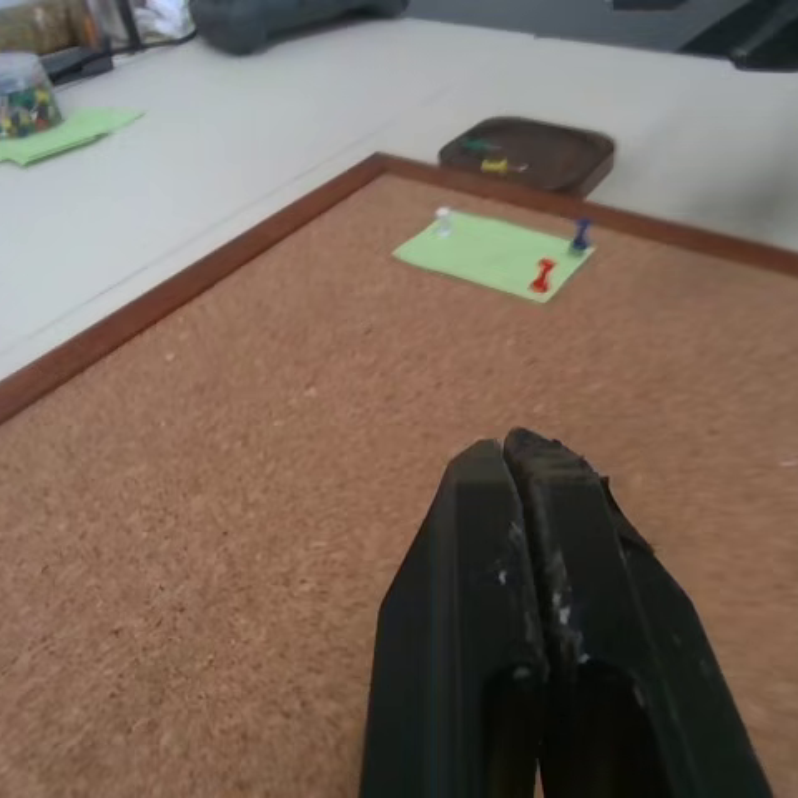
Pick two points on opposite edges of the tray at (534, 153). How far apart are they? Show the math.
Real size: about 9.2 cm
Edges: (455, 138), (611, 169)
Size in the image = sqrt((611 - 455)^2 + (169 - 138)^2) = 159 px
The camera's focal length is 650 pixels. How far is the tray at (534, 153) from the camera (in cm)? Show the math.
Depth = focal length * real size / size in the image = 650 * 9.2 / 159 = 37.6 cm
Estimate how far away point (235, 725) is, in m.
0.142
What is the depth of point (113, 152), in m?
0.412
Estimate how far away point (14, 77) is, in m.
0.421
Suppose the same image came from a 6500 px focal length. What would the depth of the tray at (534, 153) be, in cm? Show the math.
Depth = focal length * real size / size in the image = 6500 * 9.2 / 159 = 376.1 cm
